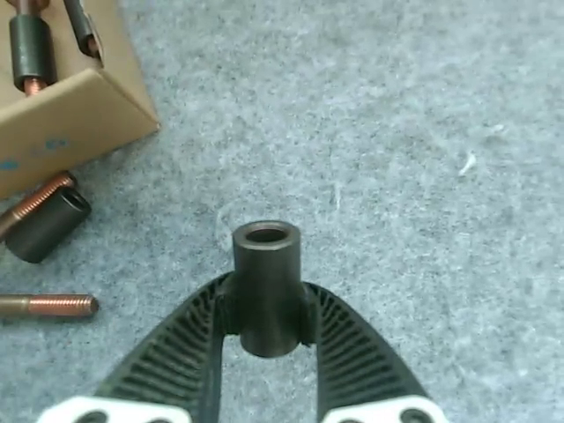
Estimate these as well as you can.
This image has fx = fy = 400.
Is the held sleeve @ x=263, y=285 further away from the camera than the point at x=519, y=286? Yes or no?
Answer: no
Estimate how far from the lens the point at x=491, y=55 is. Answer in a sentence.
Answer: From the viewpoint of this photo, the point at x=491, y=55 is 18.1 cm away.
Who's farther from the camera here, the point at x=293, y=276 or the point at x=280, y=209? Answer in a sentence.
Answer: When the point at x=293, y=276 and the point at x=280, y=209 are compared by camera distance, the farther is the point at x=280, y=209.
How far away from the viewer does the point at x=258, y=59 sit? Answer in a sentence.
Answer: The photo places the point at x=258, y=59 at a depth of 19.5 cm.
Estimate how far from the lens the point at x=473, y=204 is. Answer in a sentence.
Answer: In this image, the depth of the point at x=473, y=204 is roughly 17.1 cm.
